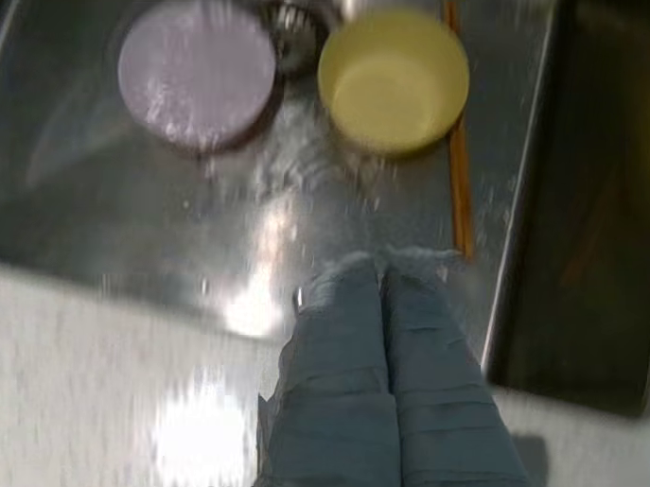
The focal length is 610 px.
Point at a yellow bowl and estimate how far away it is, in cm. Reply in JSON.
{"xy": [392, 64], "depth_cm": 51.9}
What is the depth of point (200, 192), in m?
0.500
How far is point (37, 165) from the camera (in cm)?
50.5
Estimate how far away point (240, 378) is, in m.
0.253
